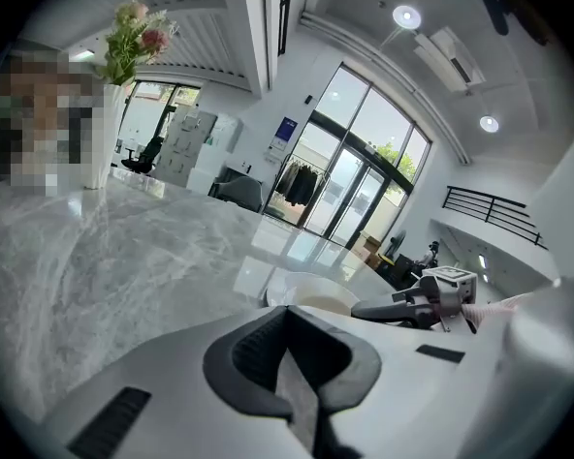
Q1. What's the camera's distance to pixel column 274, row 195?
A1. Approximately 340.0 centimeters.

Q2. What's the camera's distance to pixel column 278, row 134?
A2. Approximately 273.6 centimeters.

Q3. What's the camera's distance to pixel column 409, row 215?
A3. Approximately 354.2 centimeters.

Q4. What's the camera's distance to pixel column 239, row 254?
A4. Approximately 26.7 centimeters.

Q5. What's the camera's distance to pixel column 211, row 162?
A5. Approximately 234.4 centimeters.

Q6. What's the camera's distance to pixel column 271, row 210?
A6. Approximately 352.4 centimeters.

